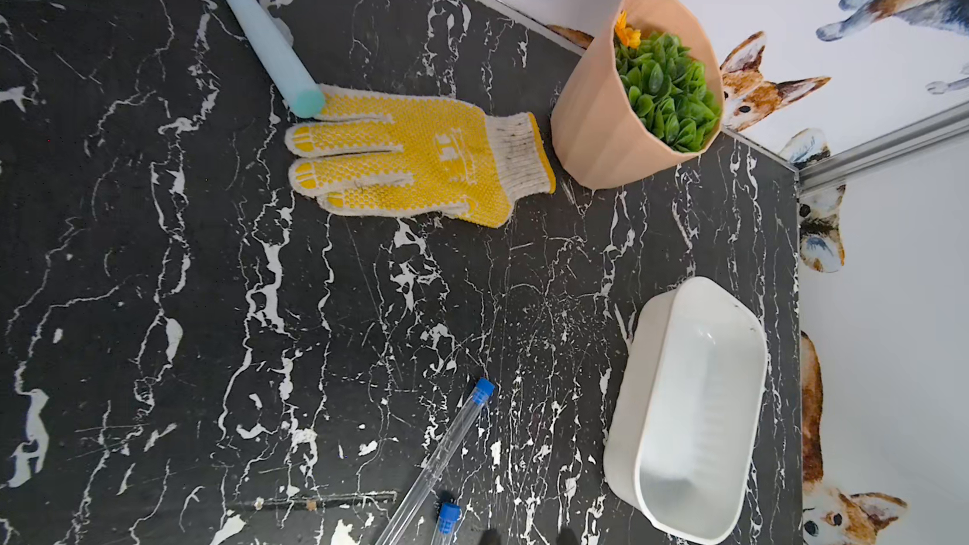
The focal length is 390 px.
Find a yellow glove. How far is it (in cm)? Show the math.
Pixel: (417, 156)
Edges: (285, 145), (554, 173)
Size in the image = √((554 − 285)² + (173 − 145)²) = 270 px
Physical size ≈ 23.4 cm
Depth = focal length × physical size ÷ size in the image = 390 × 23.4 ÷ 270 = 33.8 cm
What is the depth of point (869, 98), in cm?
53.8
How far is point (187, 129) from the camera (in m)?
0.276
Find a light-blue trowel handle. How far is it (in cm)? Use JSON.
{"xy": [271, 47], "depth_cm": 28.2}
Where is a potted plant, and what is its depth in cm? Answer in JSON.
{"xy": [637, 95], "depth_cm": 32.9}
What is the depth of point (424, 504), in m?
0.332
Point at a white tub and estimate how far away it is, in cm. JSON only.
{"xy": [691, 410], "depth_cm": 49.0}
